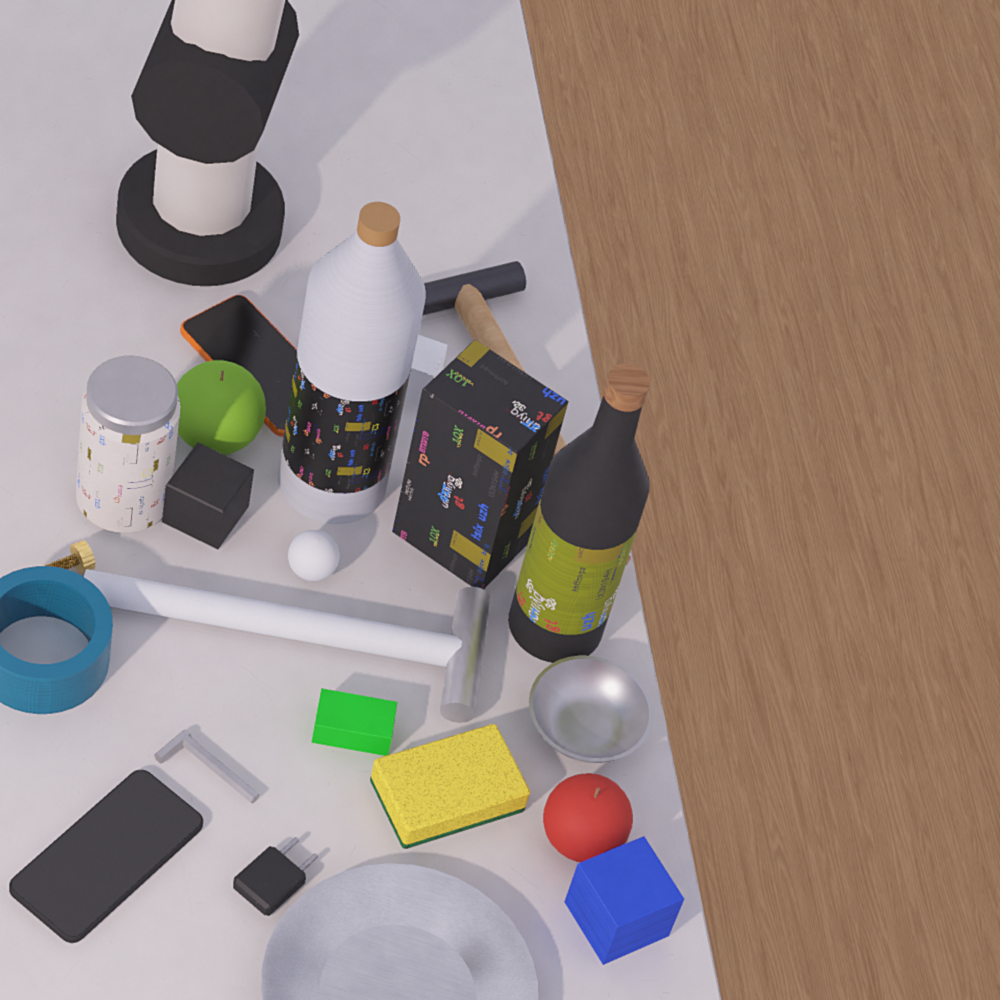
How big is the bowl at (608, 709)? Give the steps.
Real size ≈ 9.5 cm
Edges: (529, 709), (652, 709)
Size in pixels = 652 − 529 = 123 px
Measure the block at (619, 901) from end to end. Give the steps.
Real size ≈ 7.6 cm
Edges: (580, 926), (667, 873)
Size in pixels = √((667 − 580)² + (926 − 873)²) = 102 px
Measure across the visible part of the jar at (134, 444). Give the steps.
Real size ≈ 7.3 cm
Edges: (79, 441), (175, 447)
Size in pixels = √((175 − 79)² + (447 − 441)²) = 96 px
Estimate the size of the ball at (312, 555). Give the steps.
Real size ≈ 3.9 cm
Edges: (288, 555), (339, 555)
Size in pixels = 339 − 288 = 51 px
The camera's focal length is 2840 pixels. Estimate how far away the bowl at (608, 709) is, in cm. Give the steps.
Depth = focal length × real size ÷ size in pixels = 2840 × 9.5 ÷ 123 = 219.3 cm
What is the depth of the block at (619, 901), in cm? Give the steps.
Depth = focal length × real size ÷ size in pixels = 2840 × 7.6 ÷ 102 = 211.6 cm
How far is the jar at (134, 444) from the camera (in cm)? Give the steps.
Depth = focal length × real size ÷ size in pixels = 2840 × 7.3 ÷ 96 = 216.0 cm
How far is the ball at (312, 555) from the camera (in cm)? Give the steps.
Depth = focal length × real size ÷ size in pixels = 2840 × 3.9 ÷ 51 = 217.2 cm
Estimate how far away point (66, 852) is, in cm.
203.2
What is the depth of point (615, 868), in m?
2.04
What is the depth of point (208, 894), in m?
2.04
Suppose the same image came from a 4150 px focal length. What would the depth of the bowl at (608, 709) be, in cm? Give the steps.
Depth = focal length × real size ÷ size in pixels = 4150 × 9.5 ÷ 123 = 320.5 cm
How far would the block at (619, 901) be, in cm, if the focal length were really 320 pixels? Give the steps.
Depth = focal length × real size ÷ size in pixels = 320 × 7.6 ÷ 102 = 23.8 cm
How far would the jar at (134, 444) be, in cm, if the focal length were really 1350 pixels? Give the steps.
Depth = focal length × real size ÷ size in pixels = 1350 × 7.3 ÷ 96 = 102.7 cm
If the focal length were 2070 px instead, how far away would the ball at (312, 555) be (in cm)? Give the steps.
Depth = focal length × real size ÷ size in pixels = 2070 × 3.9 ÷ 51 = 158.3 cm
